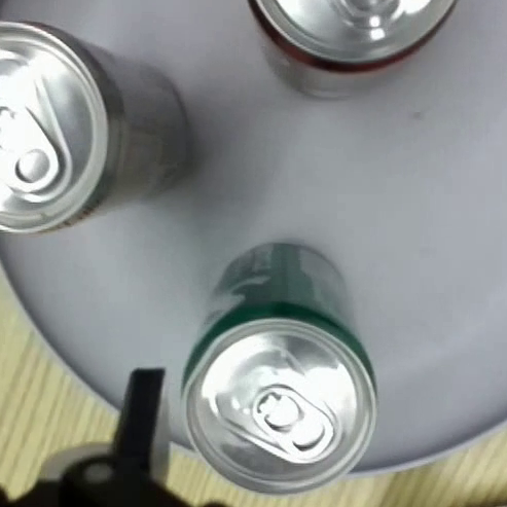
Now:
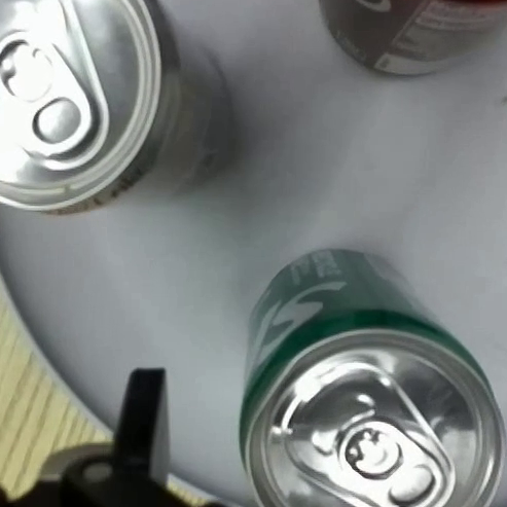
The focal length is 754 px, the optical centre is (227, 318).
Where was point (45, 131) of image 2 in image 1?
[24, 173]
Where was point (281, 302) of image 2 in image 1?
[223, 291]
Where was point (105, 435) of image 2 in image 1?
[93, 398]
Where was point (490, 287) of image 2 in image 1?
[409, 271]
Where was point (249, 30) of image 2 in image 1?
[203, 60]
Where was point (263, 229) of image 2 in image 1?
[219, 226]
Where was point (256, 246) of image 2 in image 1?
[214, 240]
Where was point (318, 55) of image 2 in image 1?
[261, 79]
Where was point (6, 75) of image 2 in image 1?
out of view
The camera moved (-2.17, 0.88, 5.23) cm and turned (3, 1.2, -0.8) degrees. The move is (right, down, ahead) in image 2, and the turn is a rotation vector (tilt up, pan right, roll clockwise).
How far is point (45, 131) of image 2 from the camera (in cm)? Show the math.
Same point in image 1: (24, 173)
Lens distortion: small
Without the rotation = (24, 173) rotated by (-3, -1.2, 0.8) degrees = (11, 210)
Shift in y = 210 - 131 = 79 px
Pixels from centre = 210 - 318 = -108 px
Depth = (focal length * move down - pixels from centre * move ahead) / shift = (754 * 0.88 - (-108) * 5.23) / 79 = (663.52 - (-564.84)) / 79 = 1228.36 / 79 = 15.5 cm
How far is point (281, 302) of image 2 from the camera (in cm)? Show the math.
Same point in image 1: (223, 291)
Lens distortion: small
Without the rotation = (223, 291) rotated by (-3, -1.2, 0.8) degrees = (207, 330)
Shift in x = 207 - 281 = -74 px
Pixels from centre = 207 - 227 = -20 px
Depth = (focal length * move right - pixels from centre * move ahead) / shift = (754 * (-2.17) - (-20) * 5.23) / (-74) = (-1636.18 - (-104.6)) / (-74) = -1531.58 / (-74) = 20.7 cm
